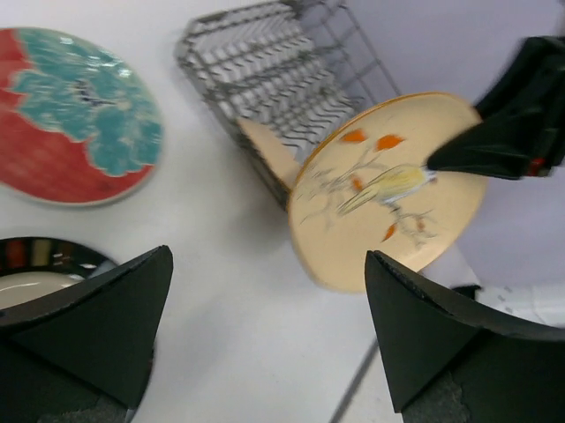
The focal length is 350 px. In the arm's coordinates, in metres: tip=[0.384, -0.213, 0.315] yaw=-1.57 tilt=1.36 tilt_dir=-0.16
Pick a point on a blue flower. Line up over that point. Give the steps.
Blue flower: pixel (85, 96)
Spot straight below the gripper: (114, 321)
Error right in the image ~ -0.090 m
Error up in the image ~ 0.254 m
Image right, in the arm's axes = (cos(yaw), sin(yaw)) = (cos(-1.57), sin(-1.57)) = (0.001, -1.000)
Image up, in the arm's axes = (-sin(yaw), cos(yaw)) = (1.000, 0.001)
Move = error right * image right + error up * image up = -0.090 * (0.001, -1.000) + 0.254 * (1.000, 0.001) = (0.254, 0.090) m
New position = tip + move = (0.384, -0.213) + (0.254, 0.090) = (0.638, -0.123) m
Distance to move = sqrt(0.254**2 + 0.090**2) = 0.269 m
Lined up before the move (within 0.02 m)? 0.269 >= 0.02, so no
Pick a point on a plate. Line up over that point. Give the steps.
Plate: pixel (365, 194)
Spot straight below the gripper: (114, 321)
Error right in the image ~ 0.137 m
Error up in the image ~ 0.097 m
Image right, in the arm's axes = (cos(yaw), sin(yaw)) = (cos(-1.57), sin(-1.57)) = (0.001, -1.000)
Image up, in the arm's axes = (-sin(yaw), cos(yaw)) = (1.000, 0.001)
Move = error right * image right + error up * image up = 0.137 * (0.001, -1.000) + 0.097 * (1.000, 0.001) = (0.097, -0.137) m
New position = tip + move = (0.384, -0.213) + (0.097, -0.137) = (0.481, -0.350) m
Distance to move = sqrt(0.097**2 + (-0.137)**2) = 0.168 m
Lined up before the move (within 0.02 m)? 0.168 >= 0.02, so no
